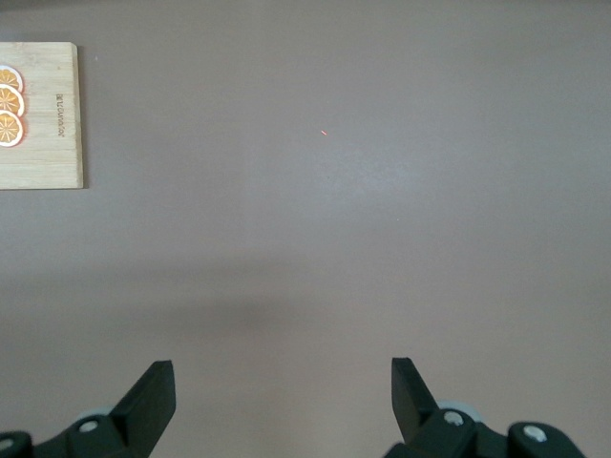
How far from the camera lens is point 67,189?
627 millimetres

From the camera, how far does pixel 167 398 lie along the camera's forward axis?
0.149 m

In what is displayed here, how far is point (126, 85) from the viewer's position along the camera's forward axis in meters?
0.617

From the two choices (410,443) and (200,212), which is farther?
(200,212)

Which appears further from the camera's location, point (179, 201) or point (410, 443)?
point (179, 201)

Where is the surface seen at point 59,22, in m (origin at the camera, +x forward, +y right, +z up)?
(0.610, -0.413, 0.347)

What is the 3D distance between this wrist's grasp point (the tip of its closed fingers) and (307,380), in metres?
0.531

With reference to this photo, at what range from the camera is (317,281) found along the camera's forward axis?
641mm

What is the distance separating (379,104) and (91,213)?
52.6cm

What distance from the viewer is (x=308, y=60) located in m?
0.616

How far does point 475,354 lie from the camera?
25.67 inches

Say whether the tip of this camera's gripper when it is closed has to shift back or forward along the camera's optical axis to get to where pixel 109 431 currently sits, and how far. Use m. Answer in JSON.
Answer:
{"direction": "back", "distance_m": 0.061}

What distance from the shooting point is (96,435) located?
100 millimetres

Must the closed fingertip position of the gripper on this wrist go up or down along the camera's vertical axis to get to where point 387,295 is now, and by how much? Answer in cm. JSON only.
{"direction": "down", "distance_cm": 5.3}

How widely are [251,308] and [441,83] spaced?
0.503 metres

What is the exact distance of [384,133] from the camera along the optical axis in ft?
2.050

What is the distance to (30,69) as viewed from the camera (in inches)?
23.71

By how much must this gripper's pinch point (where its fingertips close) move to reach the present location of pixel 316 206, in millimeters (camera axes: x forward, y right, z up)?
(469, 26, 101)

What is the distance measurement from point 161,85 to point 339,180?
339mm

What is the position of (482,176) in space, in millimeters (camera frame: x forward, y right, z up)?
(631, 300, 92)

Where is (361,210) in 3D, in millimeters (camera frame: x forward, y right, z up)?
(633, 92, 34)

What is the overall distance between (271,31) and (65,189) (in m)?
0.442

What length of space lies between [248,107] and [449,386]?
0.602 m

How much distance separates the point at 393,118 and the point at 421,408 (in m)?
0.576

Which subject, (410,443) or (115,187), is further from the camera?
(115,187)
